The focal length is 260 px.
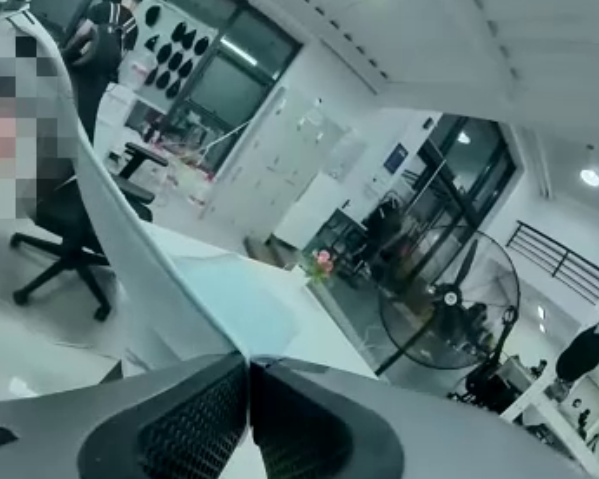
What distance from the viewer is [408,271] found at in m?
1.58

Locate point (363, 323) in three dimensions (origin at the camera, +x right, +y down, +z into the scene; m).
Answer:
(0.679, 0.871, 2.705)

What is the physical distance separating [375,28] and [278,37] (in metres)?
1.30

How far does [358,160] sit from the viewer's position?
11.764 feet

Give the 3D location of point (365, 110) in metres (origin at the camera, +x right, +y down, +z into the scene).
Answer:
(0.973, -1.800, 3.486)

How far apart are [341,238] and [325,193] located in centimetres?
114.0

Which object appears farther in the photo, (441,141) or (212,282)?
(441,141)

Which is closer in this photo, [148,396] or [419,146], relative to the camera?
[148,396]

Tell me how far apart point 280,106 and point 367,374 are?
2708 mm

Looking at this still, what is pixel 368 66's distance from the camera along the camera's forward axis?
3132 millimetres

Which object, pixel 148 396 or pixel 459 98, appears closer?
pixel 148 396

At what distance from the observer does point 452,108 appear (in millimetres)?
2468

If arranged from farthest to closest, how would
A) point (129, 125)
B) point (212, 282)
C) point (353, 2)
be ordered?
point (129, 125) > point (353, 2) > point (212, 282)

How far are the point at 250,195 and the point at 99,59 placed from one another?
2.37m

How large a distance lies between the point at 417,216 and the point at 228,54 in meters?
4.45

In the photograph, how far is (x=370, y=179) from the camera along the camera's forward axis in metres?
4.02

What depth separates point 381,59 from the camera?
9.529 feet

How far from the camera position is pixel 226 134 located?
318.2 centimetres

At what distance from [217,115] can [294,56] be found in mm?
1314

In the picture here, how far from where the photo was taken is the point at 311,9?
2.56 metres

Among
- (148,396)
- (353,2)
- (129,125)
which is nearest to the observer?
(148,396)

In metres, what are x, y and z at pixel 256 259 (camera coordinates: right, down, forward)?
(-0.471, 0.223, 2.843)

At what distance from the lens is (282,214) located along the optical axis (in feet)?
10.80
